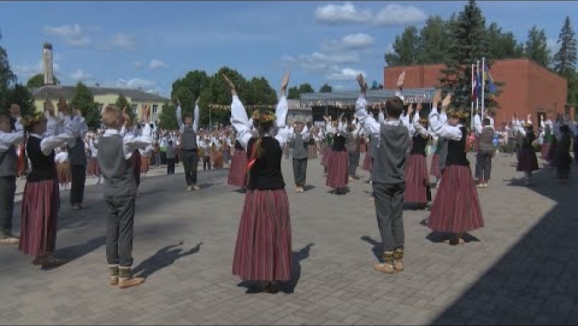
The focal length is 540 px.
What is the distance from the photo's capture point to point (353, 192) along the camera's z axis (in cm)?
1357

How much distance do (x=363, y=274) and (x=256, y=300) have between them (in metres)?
1.48

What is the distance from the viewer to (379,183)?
251 inches

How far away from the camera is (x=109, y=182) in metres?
5.80

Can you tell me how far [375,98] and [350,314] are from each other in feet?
150

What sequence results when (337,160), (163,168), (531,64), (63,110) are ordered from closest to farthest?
(63,110)
(337,160)
(163,168)
(531,64)

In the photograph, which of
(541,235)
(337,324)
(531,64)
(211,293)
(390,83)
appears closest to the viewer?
(337,324)

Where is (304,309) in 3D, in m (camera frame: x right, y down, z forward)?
(0.15, 1.38, 5.13)

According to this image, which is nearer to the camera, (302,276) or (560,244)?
(302,276)

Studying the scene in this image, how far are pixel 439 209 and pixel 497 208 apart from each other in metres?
3.82

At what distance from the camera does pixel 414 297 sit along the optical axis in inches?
214

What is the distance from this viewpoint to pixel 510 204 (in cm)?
1144

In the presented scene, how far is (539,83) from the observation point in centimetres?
5406

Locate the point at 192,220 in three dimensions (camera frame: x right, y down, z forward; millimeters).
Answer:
(-1732, 1030, 9773)

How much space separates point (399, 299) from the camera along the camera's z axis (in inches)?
212

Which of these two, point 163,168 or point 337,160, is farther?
point 163,168

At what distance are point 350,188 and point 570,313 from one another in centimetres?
953

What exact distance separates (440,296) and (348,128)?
8.26 m

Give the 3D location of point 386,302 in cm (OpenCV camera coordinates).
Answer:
(95, 135, 530)

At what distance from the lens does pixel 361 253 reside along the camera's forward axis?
23.9ft

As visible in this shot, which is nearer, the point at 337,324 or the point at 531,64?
the point at 337,324

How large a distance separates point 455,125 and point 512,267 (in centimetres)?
232

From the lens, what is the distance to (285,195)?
18.4ft
